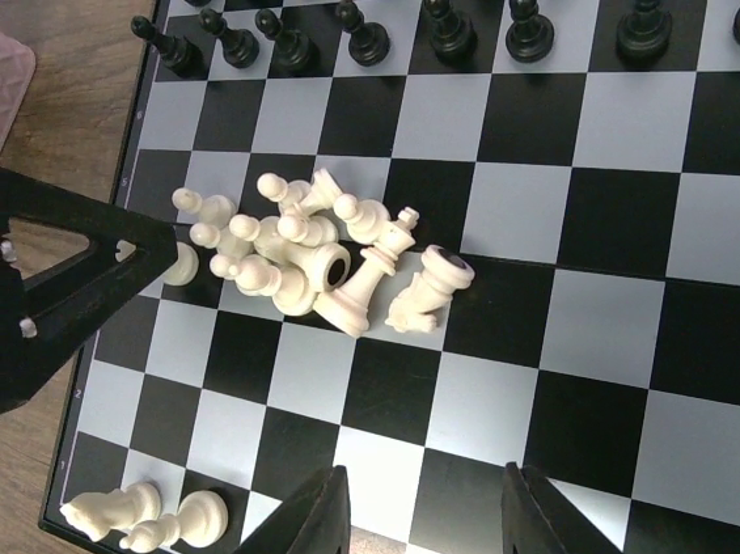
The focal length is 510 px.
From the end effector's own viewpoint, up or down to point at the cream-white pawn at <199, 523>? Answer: down
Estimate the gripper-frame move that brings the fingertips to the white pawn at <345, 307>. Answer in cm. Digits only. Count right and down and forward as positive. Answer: (-2.6, -0.4, 7.8)
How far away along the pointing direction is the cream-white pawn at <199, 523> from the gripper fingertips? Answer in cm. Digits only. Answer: 6.1
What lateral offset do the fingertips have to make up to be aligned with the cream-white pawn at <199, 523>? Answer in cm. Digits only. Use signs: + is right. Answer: -8.1
